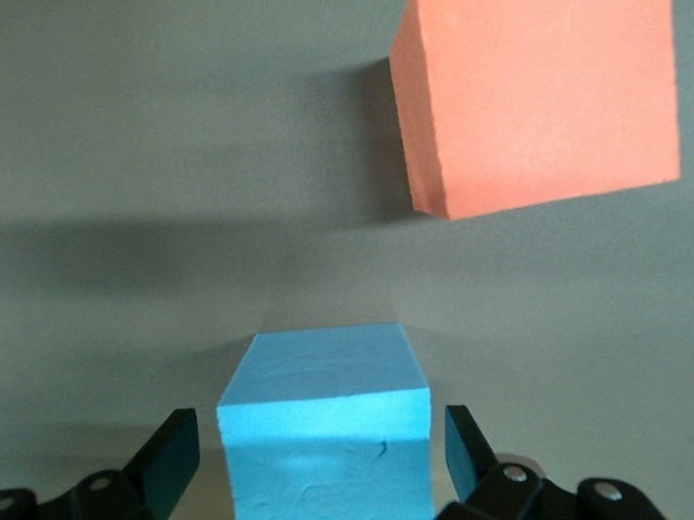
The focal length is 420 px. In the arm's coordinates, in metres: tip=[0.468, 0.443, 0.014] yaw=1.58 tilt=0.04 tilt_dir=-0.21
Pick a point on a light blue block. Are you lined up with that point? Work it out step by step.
Light blue block: pixel (325, 417)
Where the gripper would land: (321, 414)
Error right in the image ≈ 0.004 m
Error up in the image ≈ 0.022 m
Image right, in the arm's axes = (cos(yaw), sin(yaw)) = (cos(1.58), sin(1.58)) = (-0.009, 1.000)
Image up, in the arm's axes = (-sin(yaw), cos(yaw)) = (-1.000, -0.009)
Move = error right × image right + error up × image up = 0.004 × (-0.009, 1.000) + 0.022 × (-1.000, -0.009) = (-0.022, 0.004) m
New position = tip + move = (0.468, 0.443) + (-0.022, 0.004) = (0.446, 0.447) m
Distance to move = √((-0.022)² + 0.004²) = 0.022 m
Lined up (within 0.02 m)? 0.022 ≥ 0.02, so no
